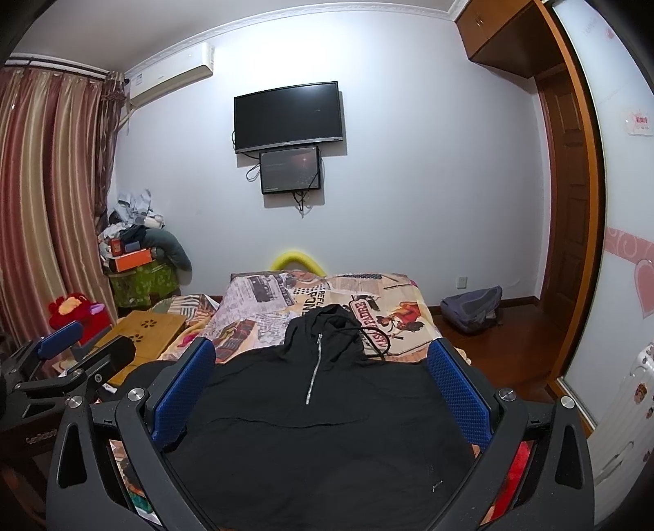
Q1. How far off is the spot at pixel x=311, y=471 from whoever took this picture (m)? Leave out the unit.
A1. 0.26

Q2. How far off is the spot at pixel x=280, y=448 from whoever took this picture (m)? Leave out the unit.
A2. 0.31

Q3. How far off is the flat hoodie @ x=319, y=429 from whoever took this picture (m)? Leave out the unit.
A3. 0.36

Q4. How far off is the spot at pixel x=191, y=108 from whoever took this picture (m)? Leave out the unit.
A4. 1.48

Q5. How far off is the spot at pixel x=346, y=163 from whoever took this picture (m)? Leave out the unit.
A5. 1.55

Q6. How far off is the spot at pixel x=231, y=70 from whoever took this picture (m)? Leave out the unit.
A6. 1.37

